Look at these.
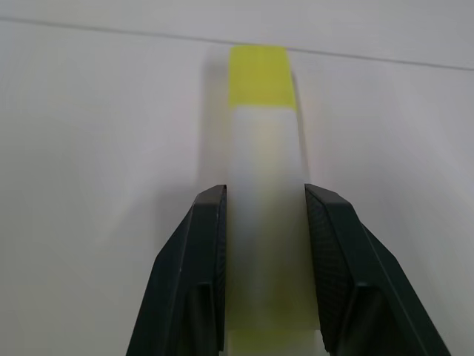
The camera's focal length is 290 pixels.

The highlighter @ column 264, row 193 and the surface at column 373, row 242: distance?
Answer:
~0.034 m
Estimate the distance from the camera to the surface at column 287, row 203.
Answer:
~0.087 m
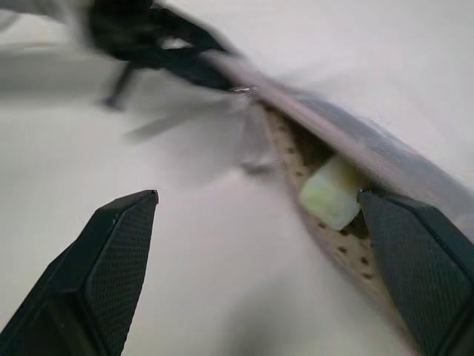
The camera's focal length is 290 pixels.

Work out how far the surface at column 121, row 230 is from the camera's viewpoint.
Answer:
~0.070 m
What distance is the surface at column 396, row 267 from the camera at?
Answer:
~0.079 m
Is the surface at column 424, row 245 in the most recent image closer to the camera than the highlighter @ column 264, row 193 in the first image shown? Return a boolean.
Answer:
true
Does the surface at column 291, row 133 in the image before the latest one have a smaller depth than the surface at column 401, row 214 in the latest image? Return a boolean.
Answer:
false
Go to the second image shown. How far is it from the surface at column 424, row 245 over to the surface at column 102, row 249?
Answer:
~0.074 m
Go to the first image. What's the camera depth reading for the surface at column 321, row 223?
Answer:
~0.074 m
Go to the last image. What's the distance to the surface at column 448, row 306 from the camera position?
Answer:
~0.061 m
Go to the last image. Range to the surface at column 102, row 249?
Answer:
~0.063 m
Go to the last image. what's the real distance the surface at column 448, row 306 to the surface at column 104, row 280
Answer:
~0.073 m
